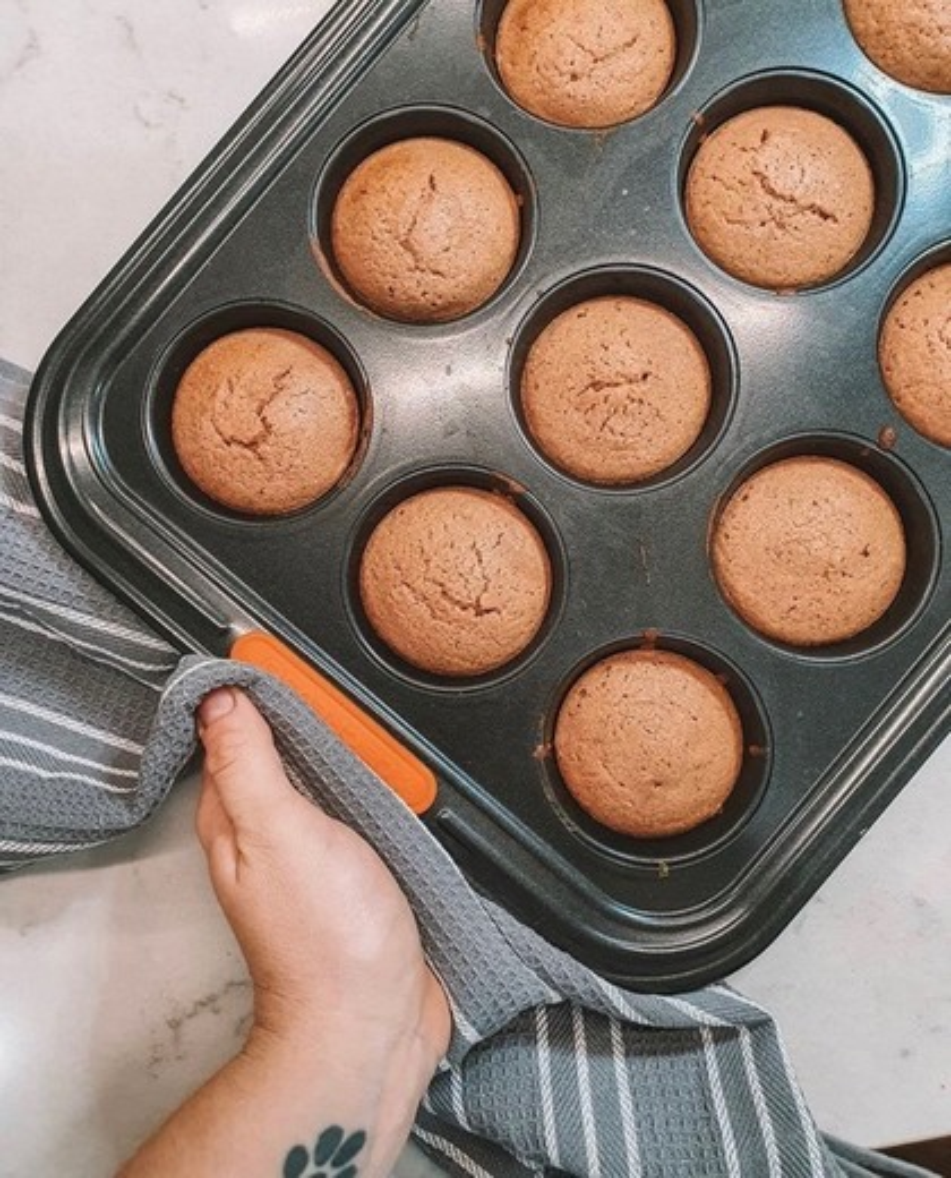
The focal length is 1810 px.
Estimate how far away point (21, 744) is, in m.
0.58
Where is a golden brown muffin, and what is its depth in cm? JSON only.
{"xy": [614, 390], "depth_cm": 57.5}
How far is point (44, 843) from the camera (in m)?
0.59
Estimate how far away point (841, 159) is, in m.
0.58
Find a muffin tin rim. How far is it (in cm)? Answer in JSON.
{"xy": [696, 834], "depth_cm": 57.4}
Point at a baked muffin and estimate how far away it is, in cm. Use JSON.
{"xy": [780, 198], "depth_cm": 57.7}
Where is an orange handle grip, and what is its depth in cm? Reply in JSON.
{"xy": [343, 719], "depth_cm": 56.0}
